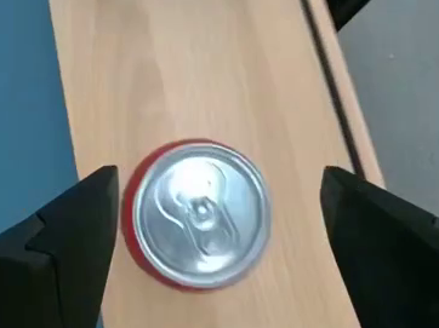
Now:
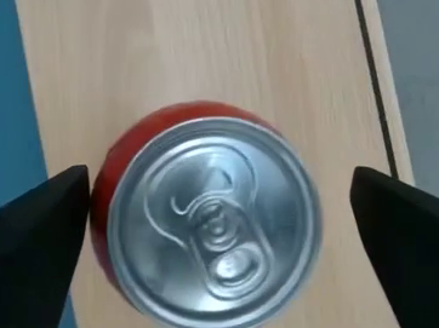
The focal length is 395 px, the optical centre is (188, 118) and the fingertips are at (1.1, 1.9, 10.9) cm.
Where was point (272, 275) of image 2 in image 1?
[240, 242]
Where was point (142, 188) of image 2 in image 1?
[155, 187]
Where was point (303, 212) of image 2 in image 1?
[259, 203]
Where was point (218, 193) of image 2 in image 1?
[204, 193]
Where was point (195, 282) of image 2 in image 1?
[191, 251]
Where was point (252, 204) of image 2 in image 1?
[224, 196]
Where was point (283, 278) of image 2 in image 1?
[247, 244]
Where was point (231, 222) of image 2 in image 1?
[212, 210]
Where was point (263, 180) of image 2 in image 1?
[232, 184]
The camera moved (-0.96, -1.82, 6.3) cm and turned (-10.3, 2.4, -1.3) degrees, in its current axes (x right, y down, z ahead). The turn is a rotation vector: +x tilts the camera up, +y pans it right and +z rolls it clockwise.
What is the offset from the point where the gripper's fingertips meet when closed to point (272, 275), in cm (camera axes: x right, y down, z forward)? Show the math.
In image 1: (240, 242)
Lens distortion: small
Without the rotation = (240, 242) rotated by (10.3, -2.4, 1.3) degrees = (220, 168)
Disparity in y = 168 - 275 = -107 px
Pixels from centre = 168 - 118 = 50 px
Depth = (focal length * move down - pixels from centre * move ahead) / disparity = (395 * (-1.82) - 50 * 6.3) / (-107) = (-718.9 - 315) / (-107) = -1033.9 / (-107) = 9.7 cm
Right of the camera = (x - centre x) * depth / focal length = (272 - 188) * 9.7 / 395 = 2.1 cm
Down from the camera = (y - centre y) * depth / focal length = (275 - 118) * 9.7 / 395 = 3.9 cm
Offset = (right, down, depth) - fingertips = (2.1, 3.9, 9.7) - (1.1, 1.9, 10.9) = (1.0, 2.0, -1.2) cm
Between the fingers? maybe
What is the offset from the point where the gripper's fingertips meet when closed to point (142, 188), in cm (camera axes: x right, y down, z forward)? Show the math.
In image 1: (155, 187)
Lens distortion: small
Without the rotation = (155, 187) rotated by (10.3, -2.4, 1.3) degrees = (138, 114)
Disparity in y = 114 - 188 = -74 px
Pixels from centre = 114 - 118 = -4 px
Depth = (focal length * move down - pixels from centre * move ahead) / disparity = (395 * (-1.82) - (-4) * 6.3) / (-74) = (-718.9 - (-25.2)) / (-74) = -693.7 / (-74) = 9.4 cm
Right of the camera = (x - centre x) * depth / focal length = (142 - 188) * 9.4 / 395 = -1.1 cm
Down from the camera = (y - centre y) * depth / focal length = (188 - 118) * 9.4 / 395 = 1.7 cm
Offset = (right, down, depth) - fingertips = (-1.1, 1.7, 9.4) - (1.1, 1.9, 10.9) = (-2.2, -0.2, -1.5) cm
Between the fingers? maybe
